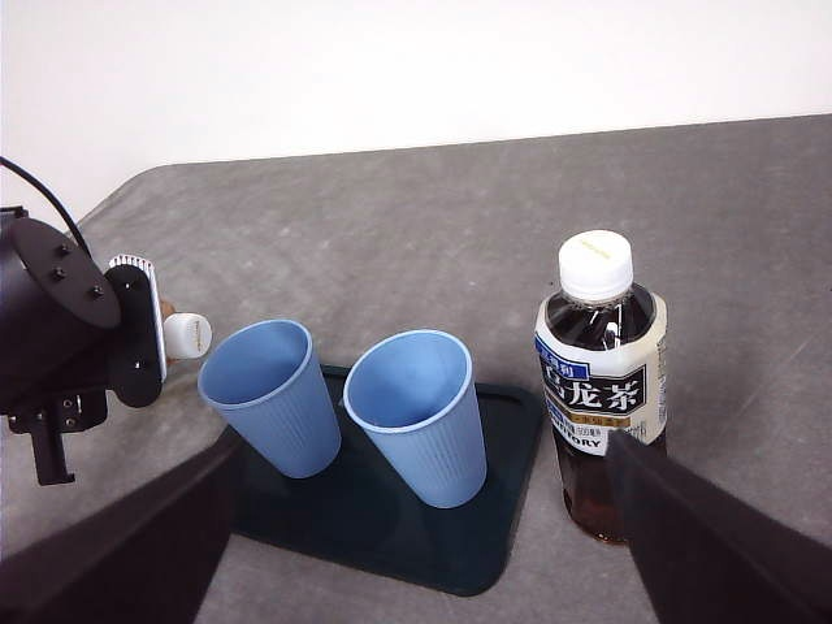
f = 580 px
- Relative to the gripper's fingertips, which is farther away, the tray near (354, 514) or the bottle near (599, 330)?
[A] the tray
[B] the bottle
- [A]
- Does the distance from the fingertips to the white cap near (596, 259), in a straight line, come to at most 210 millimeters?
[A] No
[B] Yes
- [B]
